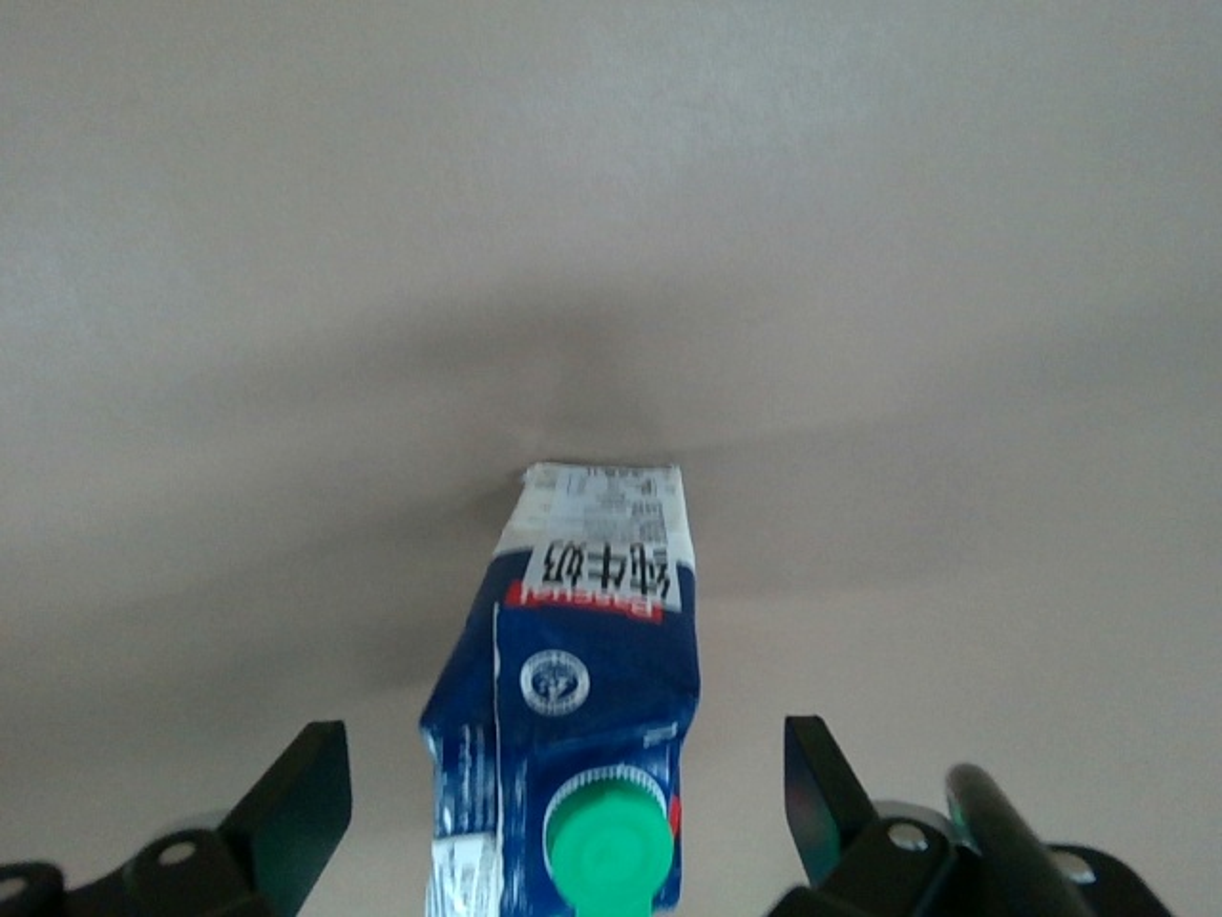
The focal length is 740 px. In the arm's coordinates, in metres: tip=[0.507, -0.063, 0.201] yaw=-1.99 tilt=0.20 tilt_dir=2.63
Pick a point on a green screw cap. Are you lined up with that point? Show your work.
Green screw cap: at (611, 851)
Spot straight below the gripper: (576, 636)
Gap right in the picture ≈ 0.010 m
Gap up in the picture ≈ -0.036 m
Picture right, in the arm's axes = (cos(yaw), sin(yaw)) = (cos(-1.99), sin(-1.99)) = (-0.407, -0.913)
Picture up, in the arm's axes = (-sin(yaw), cos(yaw)) = (0.913, -0.407)
Move = gap right × picture right + gap up × picture up = 0.010 × (-0.407, -0.913) + (-0.036) × (0.913, -0.407) = (-0.037, 0.006) m
New position = tip + move = (0.507, -0.063) + (-0.037, 0.006) = (0.470, -0.057) m
Distance to move = √((-0.037)² + 0.006²) = 0.037 m
Lined up (within 0.02 m)? 0.037 ≥ 0.02, so no
